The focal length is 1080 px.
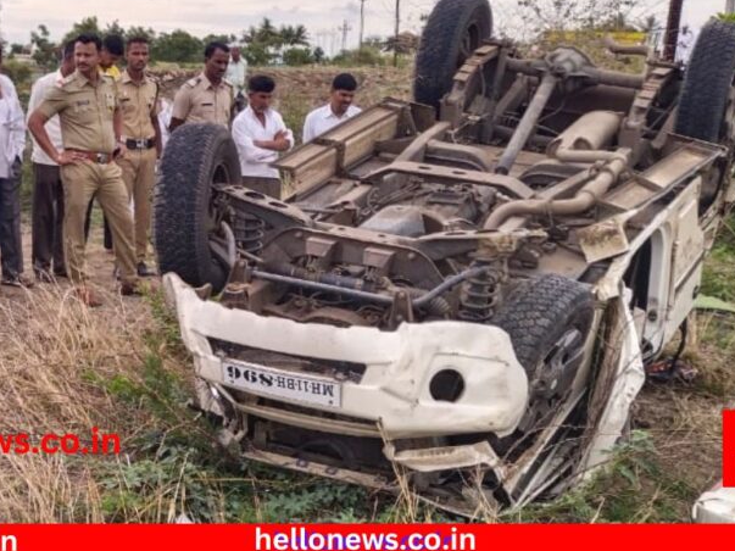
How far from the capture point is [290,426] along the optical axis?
4.50 metres

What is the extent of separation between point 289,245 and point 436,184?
3.50 feet

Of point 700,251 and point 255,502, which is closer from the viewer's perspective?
point 255,502

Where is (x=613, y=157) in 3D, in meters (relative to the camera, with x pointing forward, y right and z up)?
(5.60, 1.27, 0.61)

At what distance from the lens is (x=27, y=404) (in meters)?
5.19

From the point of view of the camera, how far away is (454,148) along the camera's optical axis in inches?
237

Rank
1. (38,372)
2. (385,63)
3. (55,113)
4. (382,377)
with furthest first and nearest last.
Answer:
(385,63), (55,113), (38,372), (382,377)

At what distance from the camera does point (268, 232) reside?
16.6ft

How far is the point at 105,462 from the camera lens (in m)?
4.70

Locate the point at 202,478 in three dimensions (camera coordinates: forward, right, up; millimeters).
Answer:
(4469, -680, -838)

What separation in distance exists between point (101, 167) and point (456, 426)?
4033mm

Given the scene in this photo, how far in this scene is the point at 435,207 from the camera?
5370 mm

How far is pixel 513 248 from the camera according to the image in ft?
14.4

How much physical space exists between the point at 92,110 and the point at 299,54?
651 inches

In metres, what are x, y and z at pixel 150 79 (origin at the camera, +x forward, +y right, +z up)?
(8.10, -1.63, 1.47)

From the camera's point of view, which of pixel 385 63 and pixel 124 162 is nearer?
pixel 124 162

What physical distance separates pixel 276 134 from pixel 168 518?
4.19m

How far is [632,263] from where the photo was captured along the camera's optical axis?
5.54 metres

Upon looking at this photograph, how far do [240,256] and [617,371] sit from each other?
71.1 inches

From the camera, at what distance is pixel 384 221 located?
512 cm

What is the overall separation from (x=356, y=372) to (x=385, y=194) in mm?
1704

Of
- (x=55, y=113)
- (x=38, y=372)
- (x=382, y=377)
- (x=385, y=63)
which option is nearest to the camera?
(x=382, y=377)

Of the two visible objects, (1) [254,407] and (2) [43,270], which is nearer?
(1) [254,407]
